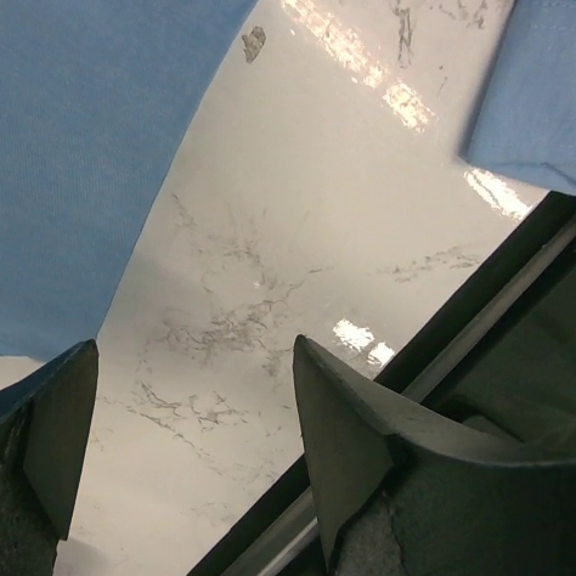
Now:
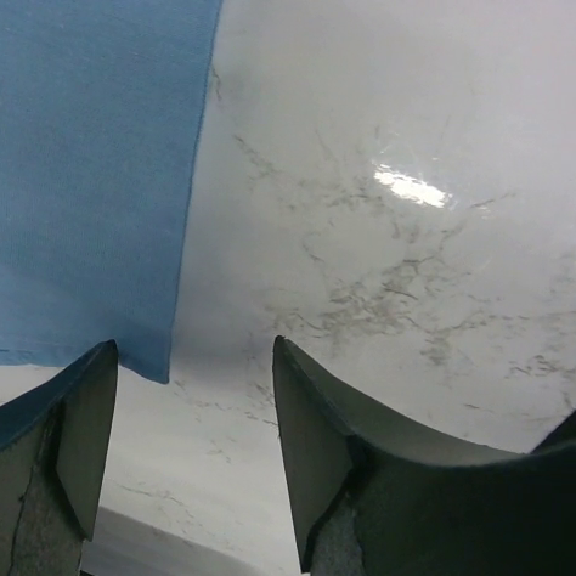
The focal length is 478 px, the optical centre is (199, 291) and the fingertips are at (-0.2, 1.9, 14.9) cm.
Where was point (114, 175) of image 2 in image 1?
[82, 204]
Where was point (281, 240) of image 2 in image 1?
[187, 273]
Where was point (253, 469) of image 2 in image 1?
[121, 457]
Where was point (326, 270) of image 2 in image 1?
[213, 300]
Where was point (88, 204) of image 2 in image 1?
[52, 221]
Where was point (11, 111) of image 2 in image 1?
[1, 130]
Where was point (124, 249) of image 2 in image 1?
[72, 262]
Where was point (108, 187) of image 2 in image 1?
[75, 212]
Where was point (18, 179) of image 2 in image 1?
out of view
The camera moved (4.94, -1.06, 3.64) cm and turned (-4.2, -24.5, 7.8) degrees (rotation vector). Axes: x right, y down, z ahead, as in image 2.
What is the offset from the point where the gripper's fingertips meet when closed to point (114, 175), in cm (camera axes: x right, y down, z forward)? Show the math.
Match in image 1: (82, 204)
Lens distortion: small
Without the rotation = (82, 204) rotated by (4.2, 24.5, -7.8) degrees = (276, 171)
Parallax in x = 276 - 114 = 162 px
Pixels from centre = 276 - 199 = 77 px
Depth = (focal length · move right - pixels from centre · move ahead) / parallax = (478 · 4.94 - 77 · 3.64) / 162 = (2361.32 - 280.28) / 162 = 2081.04 / 162 = 12.8 cm
Right of the camera = (x - centre x) · depth / focal length = (114 - 199) · 12.8 / 478 = -2.3 cm
Down from the camera = (y - centre y) · depth / focal length = (175 - 291) · 12.8 / 478 = -3.1 cm
From the fingertips = (right, down, depth) - fingertips = (-2.3, -3.1, 12.8) - (-0.2, 1.9, 14.9) = (-2.1, -5.0, -2.1) cm
Would closing now pinch that exact spot? no
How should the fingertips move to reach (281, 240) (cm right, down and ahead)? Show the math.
Match in image 1: (187, 273)
Lens distortion: small
Without the rotation = (187, 273) rotated by (4.2, 24.5, -7.8) degrees = (397, 221)
Parallax in x = 397 - 281 = 116 px
Pixels from centre = 397 - 199 = 198 px
Depth = (focal length · move right - pixels from centre · move ahead) / parallax = (478 · 4.94 - 198 · 3.64) / 116 = (2361.32 - 720.72) / 116 = 1640.6 / 116 = 14.1 cm
Right of the camera = (x - centre x) · depth / focal length = (281 - 199) · 14.1 / 478 = 2.4 cm
Down from the camera = (y - centre y) · depth / focal length = (240 - 291) · 14.1 / 478 = -1.5 cm
From the fingertips = (right, down, depth) - fingertips = (2.4, -1.5, 14.1) - (-0.2, 1.9, 14.9) = (2.6, -3.4, -0.8) cm
Would closing now pinch that exact spot? no
